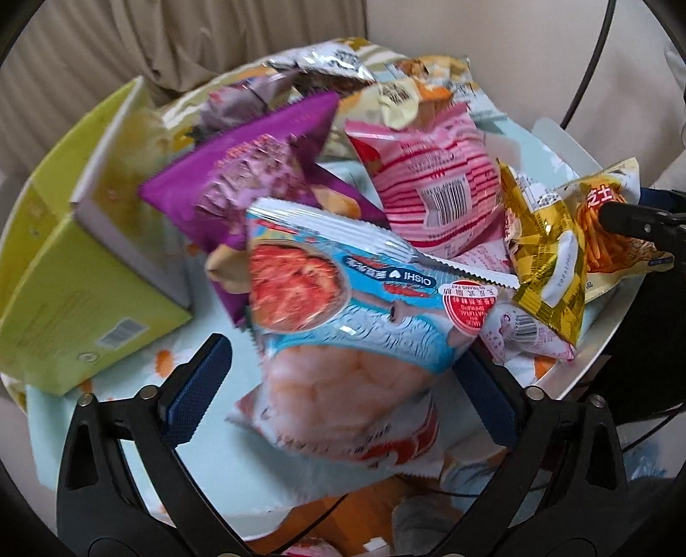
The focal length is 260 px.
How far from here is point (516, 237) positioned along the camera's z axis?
13.9 centimetres

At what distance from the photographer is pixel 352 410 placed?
75mm

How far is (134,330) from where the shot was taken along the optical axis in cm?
13.9

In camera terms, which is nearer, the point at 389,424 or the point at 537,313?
the point at 389,424

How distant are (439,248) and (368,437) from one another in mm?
110

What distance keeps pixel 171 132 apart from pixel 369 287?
93.3 centimetres

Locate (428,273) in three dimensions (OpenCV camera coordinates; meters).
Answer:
(0.032, 0.004, 0.095)

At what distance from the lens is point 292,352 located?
0.264 ft

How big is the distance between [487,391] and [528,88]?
0.858m

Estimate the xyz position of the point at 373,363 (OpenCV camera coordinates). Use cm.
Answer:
(1.0, 3.2, 7.8)

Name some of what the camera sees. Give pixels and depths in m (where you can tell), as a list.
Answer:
- crinkly blue-and-white foil shrimp-cracker bag (343, 309): 0.086 m
- lime-green cardboard box (72, 282)
- barcode (449, 203): 0.136 m
- gold foil pack (545, 253): 0.108 m
- glossy purple serrated-edge bag (248, 171): 0.118 m

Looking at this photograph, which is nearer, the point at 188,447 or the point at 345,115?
the point at 188,447

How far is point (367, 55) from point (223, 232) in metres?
0.982

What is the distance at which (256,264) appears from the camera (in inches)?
3.90

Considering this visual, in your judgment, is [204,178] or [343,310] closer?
[343,310]

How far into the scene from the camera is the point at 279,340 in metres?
0.083

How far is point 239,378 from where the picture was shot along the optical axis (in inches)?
5.92

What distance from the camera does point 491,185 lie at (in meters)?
0.142
